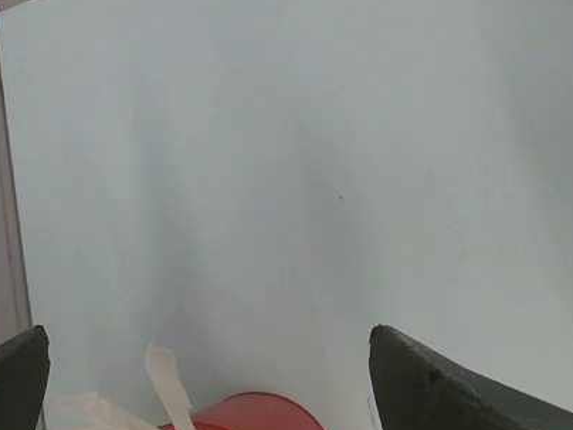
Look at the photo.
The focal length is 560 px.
Horizontally, the red cup seen at (x=260, y=429) is offset from the gripper to the right.
The axial distance from the jaws to the red cup seen at (x=260, y=429) is 1.3 inches.
